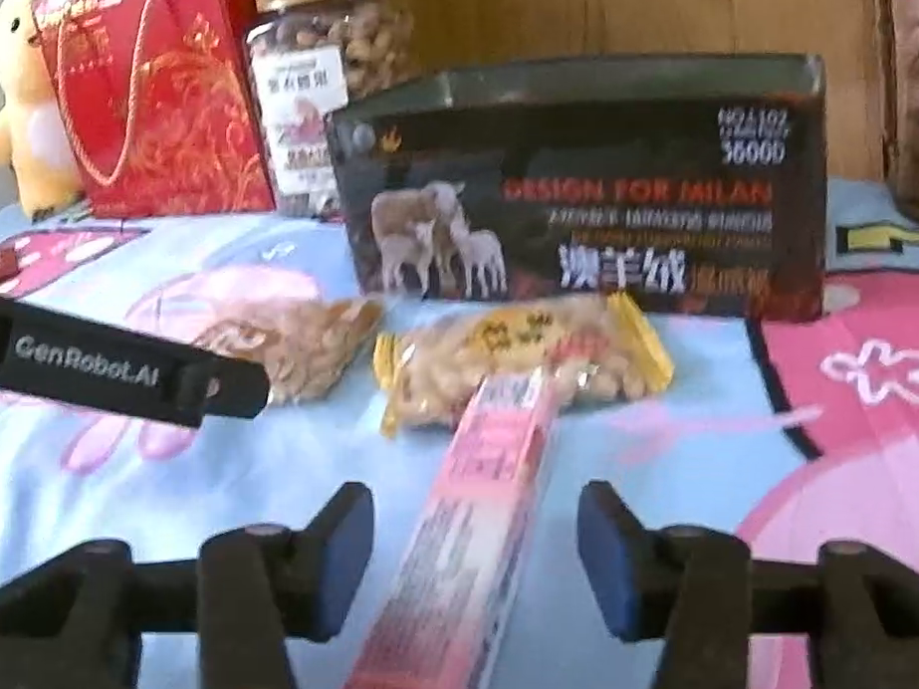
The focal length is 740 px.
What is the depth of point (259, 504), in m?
0.216
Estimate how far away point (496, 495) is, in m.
0.172
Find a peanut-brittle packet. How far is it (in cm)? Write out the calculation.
Pixel: (599, 350)
Opposite edges: (378, 379), (659, 340)
Span in pixels = √((659 − 378)² + (379 − 340)²) = 284 px
True span ≈ 9.5 cm
Depth = focal length × true span ÷ span in pixels = 740 × 9.5 ÷ 284 = 24.8 cm
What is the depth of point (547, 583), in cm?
17.3
